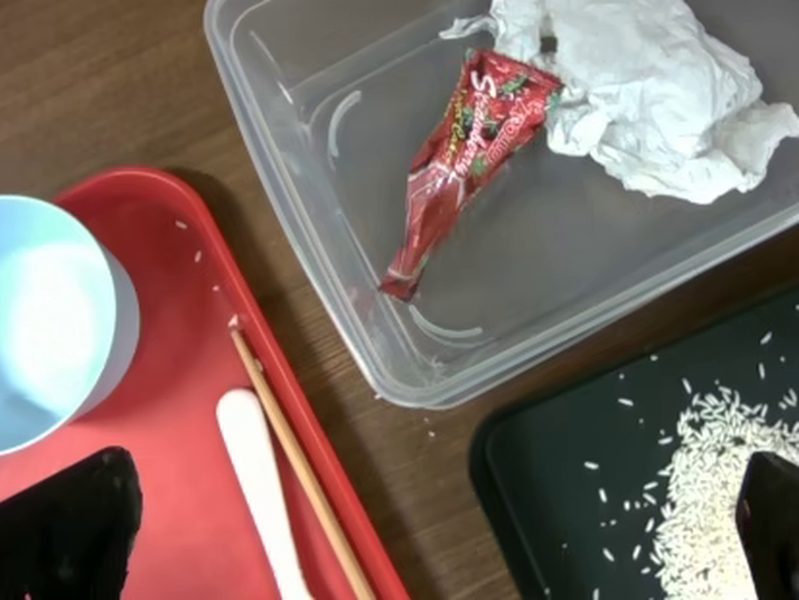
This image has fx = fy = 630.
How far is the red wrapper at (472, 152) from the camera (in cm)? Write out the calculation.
True span: about 13.3 cm
Opposite edges: (398, 296), (519, 62)
Apparent span = sqrt((519 - 398)^2 + (296 - 62)^2) = 263 px
Depth = focal length * true span / apparent span = 630 * 13.3 / 263 = 31.9 cm
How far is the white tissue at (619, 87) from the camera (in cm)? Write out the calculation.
True span: about 8.6 cm
Opposite edges: (559, 153), (690, 11)
Apparent span = sqrt((690 - 559)^2 + (153 - 11)^2) = 193 px
Depth = focal length * true span / apparent span = 630 * 8.6 / 193 = 28.1 cm
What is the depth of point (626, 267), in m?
0.321
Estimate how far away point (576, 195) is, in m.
0.330
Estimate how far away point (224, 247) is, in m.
0.316
